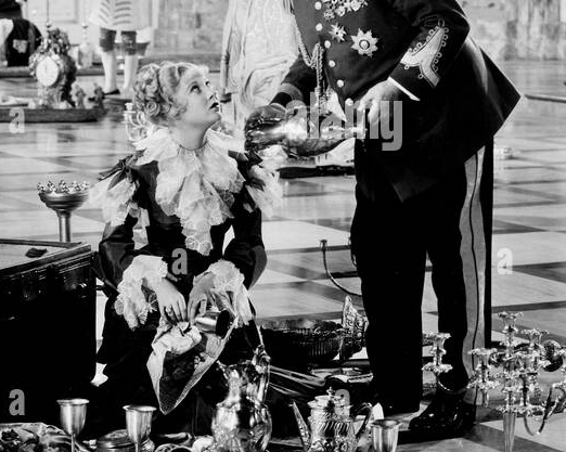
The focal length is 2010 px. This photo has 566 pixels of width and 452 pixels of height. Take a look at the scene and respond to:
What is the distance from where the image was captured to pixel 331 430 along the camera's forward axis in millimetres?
4630

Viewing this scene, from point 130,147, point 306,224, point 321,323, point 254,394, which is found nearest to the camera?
point 254,394

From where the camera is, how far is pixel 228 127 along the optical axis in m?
5.24

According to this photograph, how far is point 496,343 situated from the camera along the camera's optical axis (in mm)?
5207

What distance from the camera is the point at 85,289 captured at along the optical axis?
17.6 feet

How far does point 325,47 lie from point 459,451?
41.8 inches

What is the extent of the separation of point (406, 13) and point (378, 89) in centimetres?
25

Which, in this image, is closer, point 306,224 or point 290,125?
point 290,125

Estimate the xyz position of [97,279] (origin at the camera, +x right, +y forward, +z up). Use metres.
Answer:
(-0.52, 5.63, -0.15)

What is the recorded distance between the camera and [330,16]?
5006 millimetres

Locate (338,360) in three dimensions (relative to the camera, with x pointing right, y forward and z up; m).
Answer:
(0.15, 5.49, -0.37)

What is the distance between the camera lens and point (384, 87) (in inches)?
191

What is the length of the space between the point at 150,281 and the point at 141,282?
4cm

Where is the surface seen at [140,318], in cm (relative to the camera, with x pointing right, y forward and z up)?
(-34, 485, -22)

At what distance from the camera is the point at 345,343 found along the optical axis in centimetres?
548

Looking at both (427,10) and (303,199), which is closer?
(427,10)

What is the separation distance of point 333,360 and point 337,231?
3.09 meters

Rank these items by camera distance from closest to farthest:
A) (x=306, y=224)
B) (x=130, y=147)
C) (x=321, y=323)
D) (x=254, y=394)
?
(x=254, y=394) → (x=321, y=323) → (x=306, y=224) → (x=130, y=147)

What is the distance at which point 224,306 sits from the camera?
4822mm

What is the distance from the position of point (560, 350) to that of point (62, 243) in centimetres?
160

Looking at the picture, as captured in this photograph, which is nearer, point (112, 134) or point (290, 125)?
point (290, 125)

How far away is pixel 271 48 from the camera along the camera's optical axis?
31.0 ft

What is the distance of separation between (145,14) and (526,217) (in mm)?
11350
